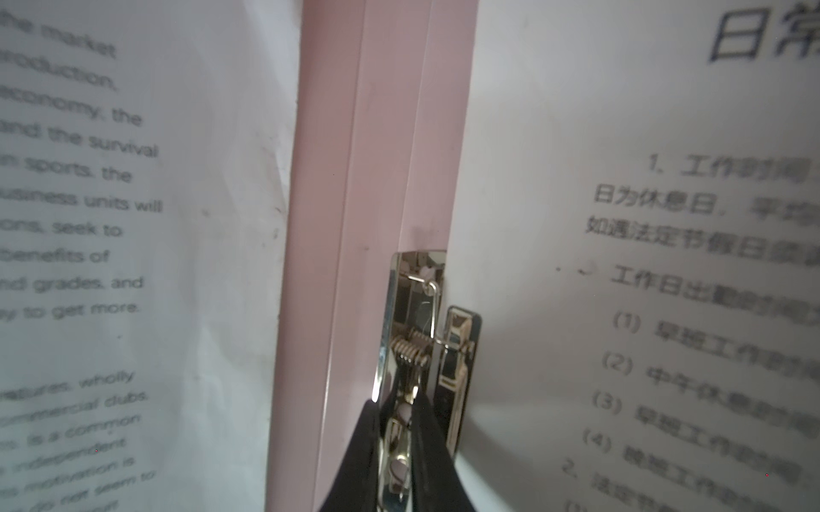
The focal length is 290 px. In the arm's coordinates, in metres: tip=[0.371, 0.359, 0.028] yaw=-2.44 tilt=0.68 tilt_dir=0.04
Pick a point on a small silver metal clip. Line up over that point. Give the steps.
Small silver metal clip: pixel (425, 358)
Spot straight below the gripper: (386, 414)
Offset right in the picture ≈ 0.010 m
Offset up in the picture ≈ 0.018 m
Picture right, in the arm's axes = (cos(yaw), sin(yaw)) = (cos(-2.44), sin(-2.44)) = (-0.764, -0.645)
Picture up, in the arm's axes = (-sin(yaw), cos(yaw)) = (0.645, -0.764)
Move = offset right · picture right + offset up · picture up = 0.010 · (-0.764, -0.645) + 0.018 · (0.645, -0.764) = (0.004, -0.020) m
Target = tip + move = (0.371, 0.359) + (0.004, -0.020) = (0.375, 0.339) m
Distance to move = √(0.004² + (-0.020)²) = 0.02040 m
Already lined up (within 0.02 m)? 0.02040 ≥ 0.02, so no
